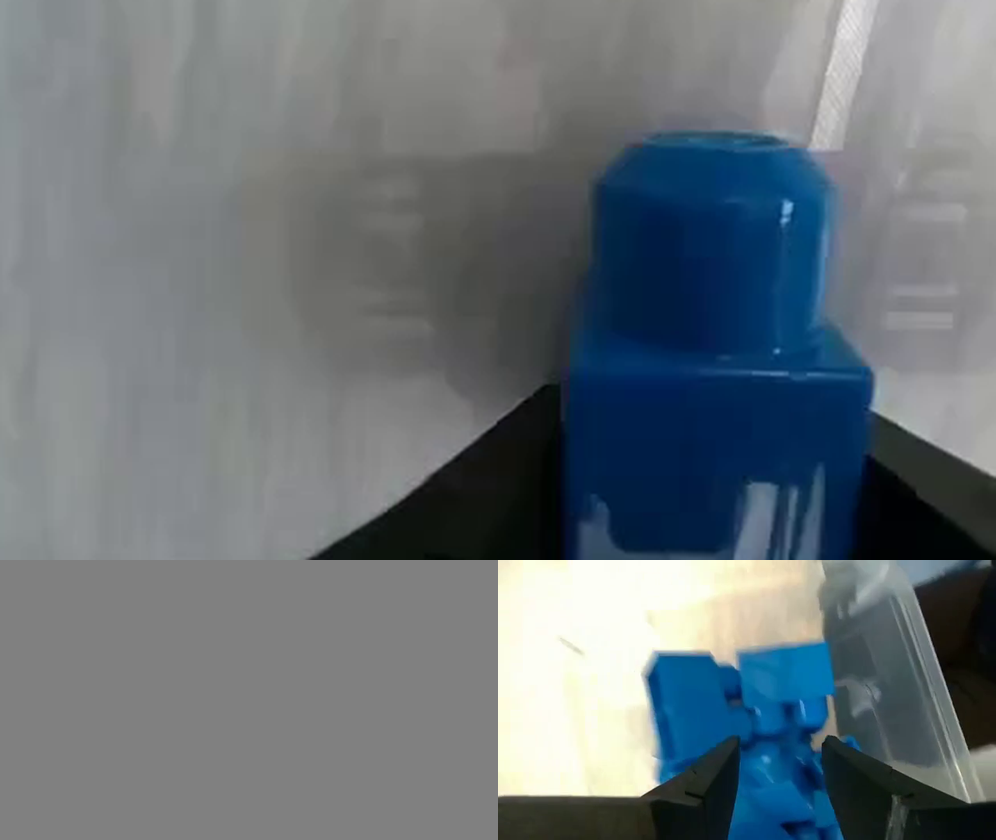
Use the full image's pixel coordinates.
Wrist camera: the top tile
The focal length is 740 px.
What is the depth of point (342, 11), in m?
0.088
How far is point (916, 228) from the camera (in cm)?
9.4
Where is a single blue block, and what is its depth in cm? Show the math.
Location: (714, 406)
Opposite edges: (564, 401), (869, 407)
Size in the image = √((869 − 564)² + (407 − 401)²) = 305 px
Physical size ≈ 3.0 cm
Distance from the camera = focal length × physical size / size in the image = 740 × 3.0 / 305 = 7.3 cm
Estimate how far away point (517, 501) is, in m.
0.071
